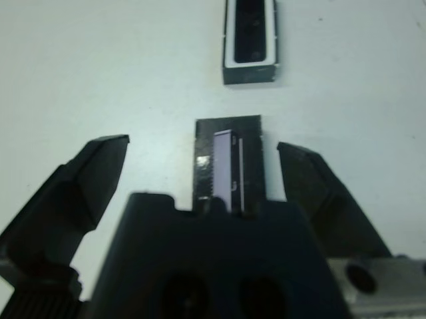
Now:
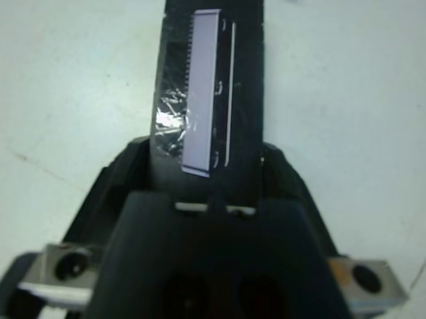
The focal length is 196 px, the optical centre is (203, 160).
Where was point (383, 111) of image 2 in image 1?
[379, 149]
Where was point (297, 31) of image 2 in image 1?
[288, 109]
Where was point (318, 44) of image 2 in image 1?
[308, 113]
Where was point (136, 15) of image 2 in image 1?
[177, 132]
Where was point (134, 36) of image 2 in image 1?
[179, 146]
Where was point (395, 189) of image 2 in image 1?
[409, 212]
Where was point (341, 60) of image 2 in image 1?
[330, 119]
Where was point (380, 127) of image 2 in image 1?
[380, 163]
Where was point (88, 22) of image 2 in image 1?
[149, 145]
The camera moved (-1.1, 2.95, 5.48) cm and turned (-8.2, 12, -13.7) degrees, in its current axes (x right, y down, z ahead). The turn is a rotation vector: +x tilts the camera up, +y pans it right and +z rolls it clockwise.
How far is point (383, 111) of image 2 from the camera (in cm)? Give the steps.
Same point in image 1: (379, 149)
Lens distortion: small
Corrected for the turn = (379, 149) rotated by (8.2, -12, 13.7) degrees = (318, 156)
Disparity in x = 318 − 383 = -65 px
Pixels from centre = 318 − 203 = 115 px
Depth = (focal length × move right − pixels from centre × move ahead) / disparity = (196 × (-1.1) − 115 × 5.48) / (-65) = (-215.6 − 630.2) / (-65) = -845.8 / (-65) = 13.0 cm
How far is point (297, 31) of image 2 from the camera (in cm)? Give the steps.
Same point in image 1: (288, 109)
Lens distortion: small
Corrected for the turn = (288, 109) rotated by (8.2, -12, 13.7) degrees = (258, 99)
Disparity in y = 99 − 31 = 68 px
Pixels from centre = 99 − 160 = -61 px
Depth = (focal length × move down − pixels from centre × move ahead) / disparity = (196 × 2.95 − (-61) × 5.48) / 68 = (578.2 − (-334.28)) / 68 = 912.48 / 68 = 13.4 cm
